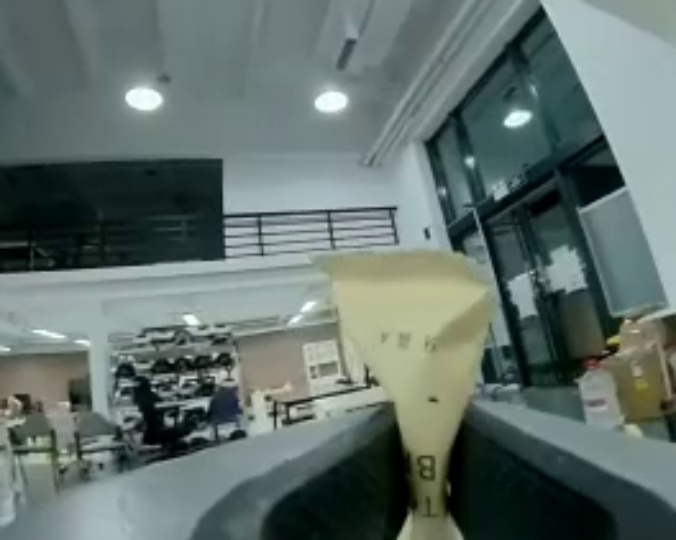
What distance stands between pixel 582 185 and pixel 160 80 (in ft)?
22.574

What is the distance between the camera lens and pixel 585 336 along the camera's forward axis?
399.0 centimetres

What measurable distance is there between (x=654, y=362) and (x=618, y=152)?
6.430 ft

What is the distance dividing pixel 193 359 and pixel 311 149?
443.1cm

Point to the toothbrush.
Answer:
(410,349)

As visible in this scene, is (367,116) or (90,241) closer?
(90,241)

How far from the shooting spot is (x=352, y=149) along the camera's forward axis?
7.793 metres

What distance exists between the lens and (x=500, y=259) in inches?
209.73

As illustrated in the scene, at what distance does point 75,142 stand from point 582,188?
317.34 inches

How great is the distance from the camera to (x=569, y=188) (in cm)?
388.0

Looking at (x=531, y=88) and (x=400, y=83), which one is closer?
(x=531, y=88)

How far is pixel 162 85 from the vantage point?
6300mm

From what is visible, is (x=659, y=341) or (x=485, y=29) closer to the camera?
(x=659, y=341)

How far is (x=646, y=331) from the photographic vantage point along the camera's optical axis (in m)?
2.494

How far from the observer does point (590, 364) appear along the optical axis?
266.8 centimetres

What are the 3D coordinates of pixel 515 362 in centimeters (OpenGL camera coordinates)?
(250.6, -140.1, -515.4)

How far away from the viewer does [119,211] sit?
685.7 centimetres

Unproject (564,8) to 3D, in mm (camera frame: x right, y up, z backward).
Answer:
(2343, 2783, -3043)
